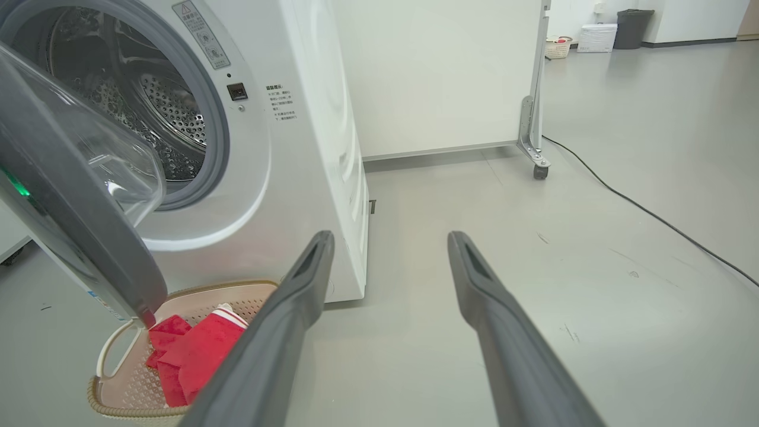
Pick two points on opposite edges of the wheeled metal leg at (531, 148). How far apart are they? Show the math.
Actual span ≈ 24.8 cm
Edge pixels: (521, 106), (539, 178)
Span in pixels = √((539 − 521)² + (178 − 106)²) = 74 px
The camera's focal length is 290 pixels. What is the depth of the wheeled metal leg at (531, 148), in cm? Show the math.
Distance = focal length × actual span ÷ span in pixels = 290 × 24.8 ÷ 74 = 97.2 cm
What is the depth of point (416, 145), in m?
1.034
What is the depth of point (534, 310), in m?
0.576
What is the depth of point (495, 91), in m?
0.913
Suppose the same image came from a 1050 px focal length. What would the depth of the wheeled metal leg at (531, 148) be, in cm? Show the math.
Distance = focal length × actual span ÷ span in pixels = 1050 × 24.8 ÷ 74 = 351.9 cm
